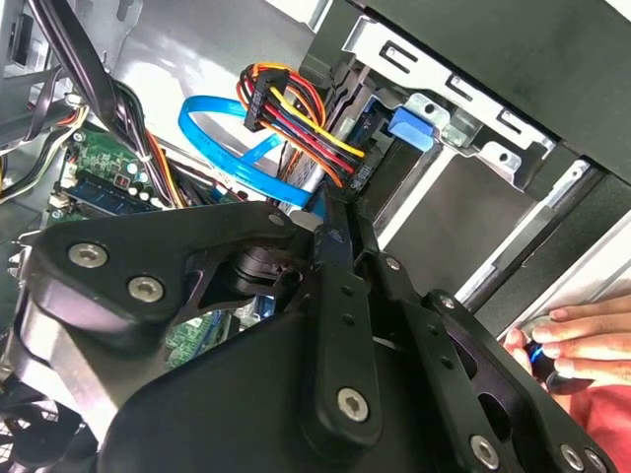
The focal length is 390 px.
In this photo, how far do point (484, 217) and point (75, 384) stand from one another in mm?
184

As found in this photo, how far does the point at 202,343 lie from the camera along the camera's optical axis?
0.377 m

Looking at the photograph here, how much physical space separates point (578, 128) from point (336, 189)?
8.5 centimetres

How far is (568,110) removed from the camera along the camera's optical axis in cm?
12.6

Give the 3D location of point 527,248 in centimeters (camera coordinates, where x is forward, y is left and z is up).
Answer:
(15.4, -8.5, -0.6)

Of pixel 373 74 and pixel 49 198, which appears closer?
pixel 373 74

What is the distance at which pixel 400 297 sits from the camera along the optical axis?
0.110 metres

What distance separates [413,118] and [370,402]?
0.355ft

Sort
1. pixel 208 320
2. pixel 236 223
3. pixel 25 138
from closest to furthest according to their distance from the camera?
1. pixel 236 223
2. pixel 25 138
3. pixel 208 320

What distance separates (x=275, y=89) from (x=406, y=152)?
0.184 ft

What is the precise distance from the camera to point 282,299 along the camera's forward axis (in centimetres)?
11.1

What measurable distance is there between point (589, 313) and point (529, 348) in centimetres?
6.3

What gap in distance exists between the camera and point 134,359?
6.8 centimetres

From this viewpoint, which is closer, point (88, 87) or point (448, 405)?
point (448, 405)

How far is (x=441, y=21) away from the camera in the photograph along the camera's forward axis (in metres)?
0.114

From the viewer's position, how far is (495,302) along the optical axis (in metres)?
0.163

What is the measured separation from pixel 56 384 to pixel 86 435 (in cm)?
32.3

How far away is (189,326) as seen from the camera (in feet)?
1.231

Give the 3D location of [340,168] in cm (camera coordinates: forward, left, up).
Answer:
(15.2, -1.0, 2.6)

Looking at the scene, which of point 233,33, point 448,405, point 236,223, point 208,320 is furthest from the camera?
point 208,320

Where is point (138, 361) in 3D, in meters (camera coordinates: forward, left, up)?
(0.069, 0.031, -0.022)

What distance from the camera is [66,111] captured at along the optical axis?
25.1 cm

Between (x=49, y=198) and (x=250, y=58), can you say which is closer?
(x=250, y=58)
